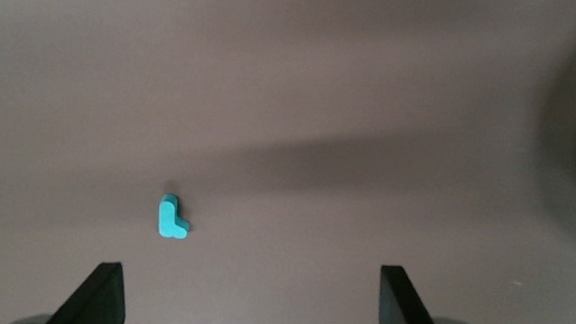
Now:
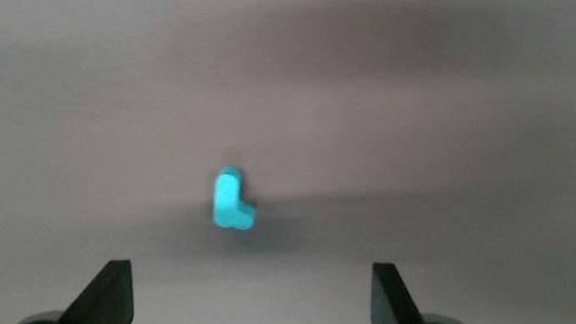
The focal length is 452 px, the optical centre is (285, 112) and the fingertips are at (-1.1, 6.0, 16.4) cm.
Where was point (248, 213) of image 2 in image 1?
[184, 227]
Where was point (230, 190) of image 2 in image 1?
[170, 211]
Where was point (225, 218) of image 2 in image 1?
[166, 230]
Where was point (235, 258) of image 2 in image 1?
[176, 257]
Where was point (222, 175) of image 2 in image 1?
[164, 201]
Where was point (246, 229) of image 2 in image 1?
[182, 238]
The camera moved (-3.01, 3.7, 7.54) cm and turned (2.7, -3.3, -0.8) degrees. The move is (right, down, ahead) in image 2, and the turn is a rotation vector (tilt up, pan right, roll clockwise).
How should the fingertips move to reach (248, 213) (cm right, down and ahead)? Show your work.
Match in image 1: (184, 227)
Lens distortion: small
Without the rotation = (184, 227) rotated by (-2.7, 3.3, 0.8) degrees = (208, 247)
Shift in x = 208 - 248 = -40 px
Pixels from centre = 208 - 285 = -77 px
Depth = (focal length * move right - pixels from centre * move ahead) / shift = (452 * (-3.01) - (-77) * 7.54) / (-40) = (-1360.52 - (-580.58)) / (-40) = -779.94 / (-40) = 19.5 cm
Right of the camera = (x - centre x) * depth / focal length = (248 - 285) * 19.5 / 452 = -1.6 cm
Down from the camera = (y - centre y) * depth / focal length = (213 - 112) * 19.5 / 452 = 4.4 cm
From the fingertips = (right, down, depth) - fingertips = (-1.6, 4.4, 19.5) - (-1.1, 6.0, 16.4) = (-0.5, -1.6, 3.1) cm
Between the fingers? no
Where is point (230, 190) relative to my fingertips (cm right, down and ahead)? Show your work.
Match in image 1: (170, 211)
Lens distortion: small
Without the rotation = (170, 211) rotated by (-2.7, 3.3, 0.8) degrees = (195, 231)
Shift in y = 231 - 190 = 41 px
Pixels from centre = 231 - 112 = 119 px
Depth = (focal length * move down - pixels from centre * move ahead) / shift = (452 * 3.7 - 119 * 7.54) / 41 = (1672.4 - 897.26) / 41 = 775.14 / 41 = 18.9 cm
Right of the camera = (x - centre x) * depth / focal length = (230 - 285) * 18.9 / 452 = -2.3 cm
Down from the camera = (y - centre y) * depth / focal length = (190 - 112) * 18.9 / 452 = 3.3 cm
From the fingertips = (right, down, depth) - fingertips = (-2.3, 3.3, 18.9) - (-1.1, 6.0, 16.4) = (-1.2, -2.7, 2.5) cm
Between the fingers? no
